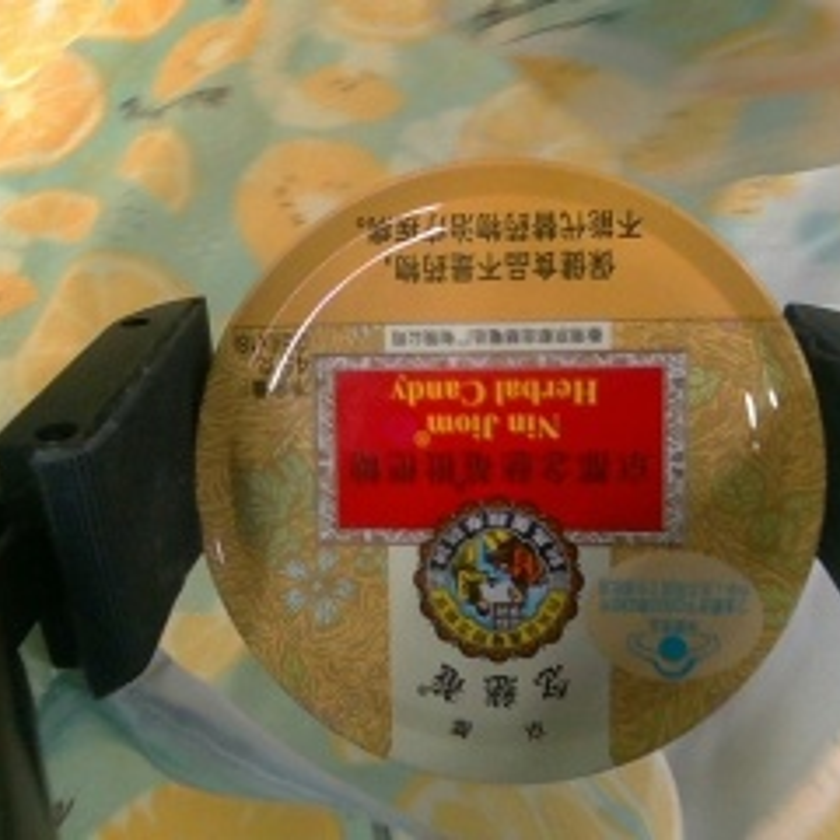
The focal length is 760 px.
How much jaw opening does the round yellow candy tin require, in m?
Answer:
Side to side, the width of the round yellow candy tin is about 0.066 metres.
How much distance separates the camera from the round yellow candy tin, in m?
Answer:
The depth of the round yellow candy tin is 0.078 metres.
